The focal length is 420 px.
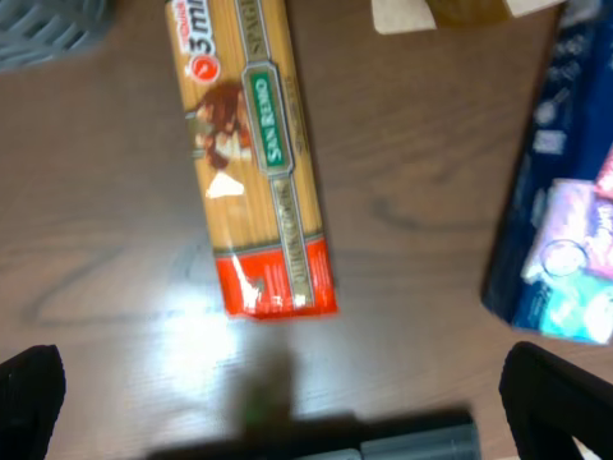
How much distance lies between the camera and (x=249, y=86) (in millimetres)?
285

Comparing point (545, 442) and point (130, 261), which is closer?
point (545, 442)

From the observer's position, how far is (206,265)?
34.0 centimetres

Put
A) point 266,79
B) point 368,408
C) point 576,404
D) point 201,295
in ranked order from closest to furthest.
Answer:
point 576,404 → point 266,79 → point 201,295 → point 368,408

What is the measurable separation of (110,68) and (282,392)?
0.304 meters

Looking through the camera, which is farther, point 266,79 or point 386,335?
point 386,335

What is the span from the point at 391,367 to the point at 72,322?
0.918 ft

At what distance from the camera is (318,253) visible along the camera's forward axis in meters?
0.316

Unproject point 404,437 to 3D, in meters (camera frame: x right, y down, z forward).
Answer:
(0.085, 0.183, 0.369)

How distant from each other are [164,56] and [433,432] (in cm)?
38.5

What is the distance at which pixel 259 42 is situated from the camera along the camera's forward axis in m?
0.280

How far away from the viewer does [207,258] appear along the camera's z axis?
339 mm

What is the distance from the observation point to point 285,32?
286mm

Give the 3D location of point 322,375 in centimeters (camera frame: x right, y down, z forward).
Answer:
(1.3, 12.7, 36.6)

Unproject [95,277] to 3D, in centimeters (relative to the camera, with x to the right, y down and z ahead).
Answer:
(-17.8, 4.0, 33.8)

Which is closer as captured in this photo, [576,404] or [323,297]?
[576,404]

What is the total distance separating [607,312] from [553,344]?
0.092 meters

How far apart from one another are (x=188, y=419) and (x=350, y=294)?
0.610 ft

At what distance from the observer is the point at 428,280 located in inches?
13.91

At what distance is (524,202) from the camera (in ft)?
1.039

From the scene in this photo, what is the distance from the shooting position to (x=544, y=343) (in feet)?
1.218

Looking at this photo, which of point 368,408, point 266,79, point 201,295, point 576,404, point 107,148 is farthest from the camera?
point 368,408

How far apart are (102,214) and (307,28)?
0.216 metres
